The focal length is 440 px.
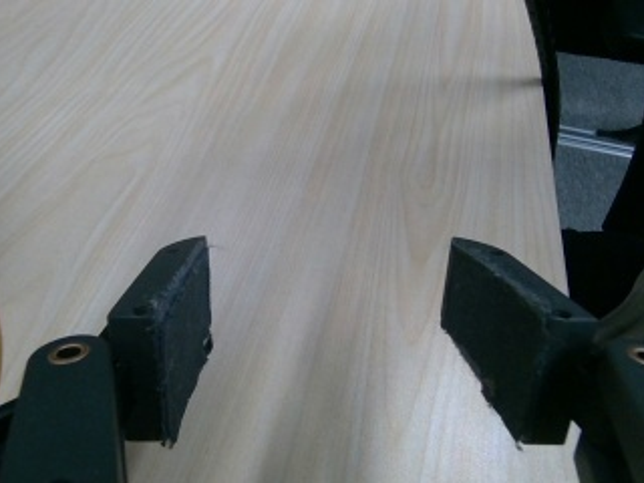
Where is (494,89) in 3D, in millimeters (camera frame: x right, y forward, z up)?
(120, 314, 106)

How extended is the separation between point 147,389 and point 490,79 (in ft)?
1.060

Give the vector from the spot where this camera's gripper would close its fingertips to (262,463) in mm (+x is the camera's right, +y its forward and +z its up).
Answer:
(-23, 42, -73)

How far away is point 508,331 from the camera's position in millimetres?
83

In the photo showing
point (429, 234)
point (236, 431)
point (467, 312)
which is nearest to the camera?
point (467, 312)

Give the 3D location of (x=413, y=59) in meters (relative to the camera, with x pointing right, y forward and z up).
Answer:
(0.068, 0.331, 0.136)

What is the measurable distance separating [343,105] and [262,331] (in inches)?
6.68

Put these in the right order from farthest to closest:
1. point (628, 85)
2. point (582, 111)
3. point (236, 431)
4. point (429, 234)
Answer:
point (628, 85)
point (582, 111)
point (429, 234)
point (236, 431)

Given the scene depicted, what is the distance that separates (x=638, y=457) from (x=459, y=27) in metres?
0.379

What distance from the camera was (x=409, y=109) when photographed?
0.959 feet

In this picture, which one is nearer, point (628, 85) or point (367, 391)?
point (367, 391)

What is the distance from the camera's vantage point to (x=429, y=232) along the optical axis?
0.229m

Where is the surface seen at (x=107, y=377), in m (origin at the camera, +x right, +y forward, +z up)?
(-0.031, 0.060, -0.019)

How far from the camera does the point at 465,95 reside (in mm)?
307

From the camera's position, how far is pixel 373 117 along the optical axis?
0.285m

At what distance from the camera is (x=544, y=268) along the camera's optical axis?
0.721 feet

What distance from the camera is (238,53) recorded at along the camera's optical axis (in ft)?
1.059

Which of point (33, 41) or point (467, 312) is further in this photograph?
point (33, 41)

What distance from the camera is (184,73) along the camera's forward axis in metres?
0.303

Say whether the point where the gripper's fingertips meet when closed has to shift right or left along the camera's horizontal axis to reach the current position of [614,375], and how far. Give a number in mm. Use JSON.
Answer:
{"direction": "right", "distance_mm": 41}

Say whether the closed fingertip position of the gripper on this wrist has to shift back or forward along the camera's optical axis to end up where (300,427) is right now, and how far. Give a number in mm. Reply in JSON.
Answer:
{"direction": "forward", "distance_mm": 51}

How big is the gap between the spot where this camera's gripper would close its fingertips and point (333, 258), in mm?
100

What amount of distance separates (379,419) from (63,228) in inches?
6.93

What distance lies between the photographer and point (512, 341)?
82 mm

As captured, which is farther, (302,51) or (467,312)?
(302,51)

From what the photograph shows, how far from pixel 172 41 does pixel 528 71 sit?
26.9 cm
